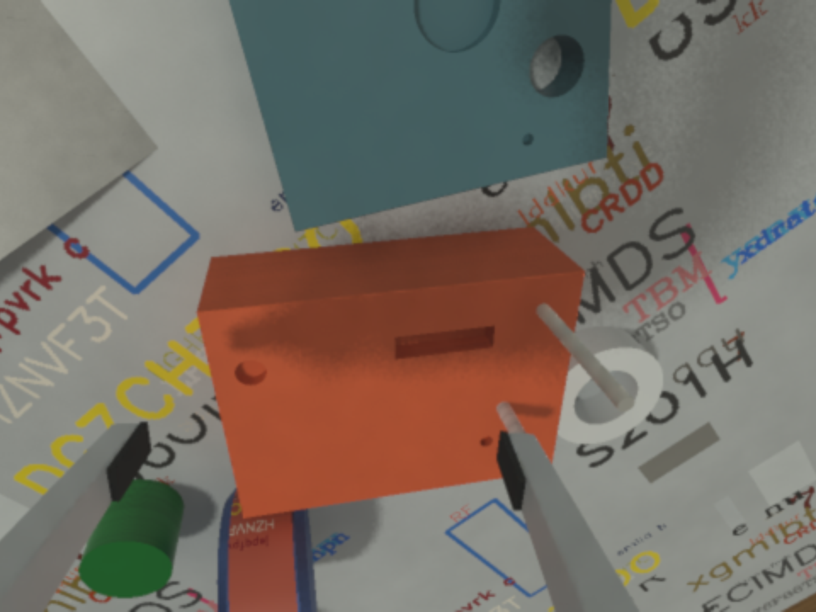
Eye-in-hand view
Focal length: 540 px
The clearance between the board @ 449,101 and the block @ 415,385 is 1.3 cm.
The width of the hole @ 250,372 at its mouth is 1.1 cm.
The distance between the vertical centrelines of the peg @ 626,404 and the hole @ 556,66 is 7.8 cm.
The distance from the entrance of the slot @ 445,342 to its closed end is 0.9 cm.
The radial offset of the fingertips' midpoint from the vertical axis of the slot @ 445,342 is 4.8 cm.
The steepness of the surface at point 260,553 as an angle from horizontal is 69 degrees.
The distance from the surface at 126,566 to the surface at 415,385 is 15.4 cm.
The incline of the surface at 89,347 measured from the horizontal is 0 degrees.
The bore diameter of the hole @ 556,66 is 1.9 cm.
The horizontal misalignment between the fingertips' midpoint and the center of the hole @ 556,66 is 11.5 cm.
